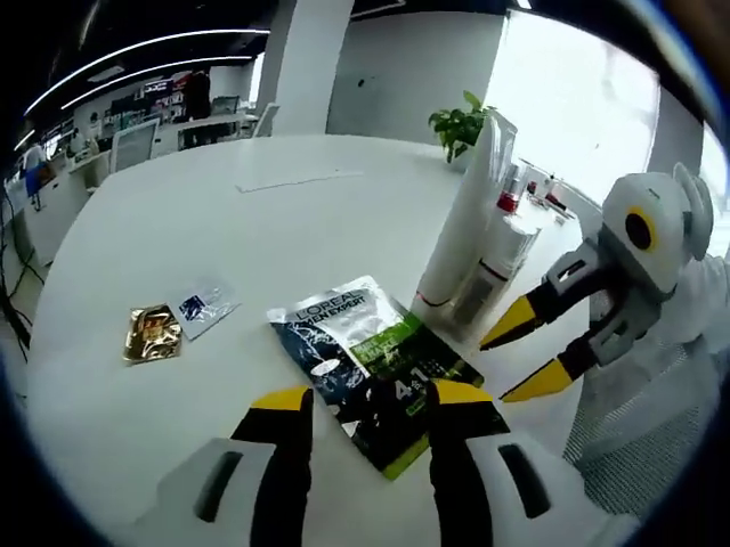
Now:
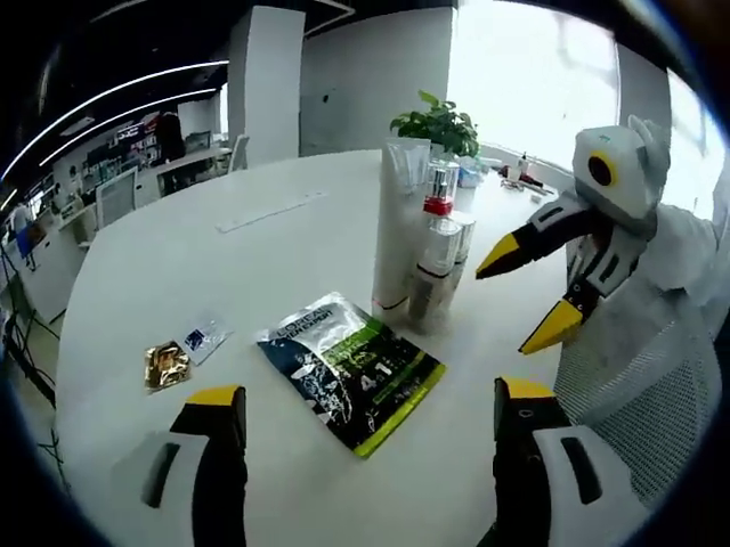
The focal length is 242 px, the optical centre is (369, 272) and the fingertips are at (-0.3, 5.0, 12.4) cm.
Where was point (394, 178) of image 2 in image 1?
[488, 160]
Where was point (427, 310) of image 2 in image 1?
[477, 314]
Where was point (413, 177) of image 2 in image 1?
[502, 164]
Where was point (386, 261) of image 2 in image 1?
[446, 253]
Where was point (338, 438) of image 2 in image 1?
[362, 453]
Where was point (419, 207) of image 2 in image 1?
[494, 200]
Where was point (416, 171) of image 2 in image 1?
[504, 159]
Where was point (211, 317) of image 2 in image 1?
[215, 284]
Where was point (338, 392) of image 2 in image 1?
[366, 397]
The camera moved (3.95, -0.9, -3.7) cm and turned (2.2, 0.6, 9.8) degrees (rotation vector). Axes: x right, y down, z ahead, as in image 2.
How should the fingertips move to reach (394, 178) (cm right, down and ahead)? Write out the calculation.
In image 1: (488, 160)
Lens distortion: too large to triangulate
Depth ~ 16.1 cm
Right of the camera ~ 1.7 cm
Down from the camera ~ -6.7 cm
Offset = (right, down, depth) - fingertips = (1.7, -6.7, 16.1) - (-0.3, 5.0, 12.4) = (2.0, -11.7, 3.7) cm
Between the fingers? no
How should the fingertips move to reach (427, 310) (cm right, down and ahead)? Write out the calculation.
In image 1: (477, 314)
Lens distortion: too large to triangulate
Depth ~ 22.7 cm
Right of the camera ~ 5.6 cm
Down from the camera ~ 3.6 cm
Offset = (right, down, depth) - fingertips = (5.6, 3.6, 22.7) - (-0.3, 5.0, 12.4) = (5.9, -1.4, 10.3) cm
Between the fingers? no
